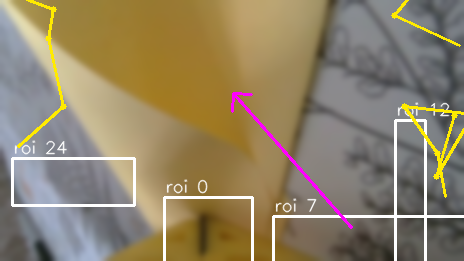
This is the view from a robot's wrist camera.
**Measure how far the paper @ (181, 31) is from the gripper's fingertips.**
2.2 inches

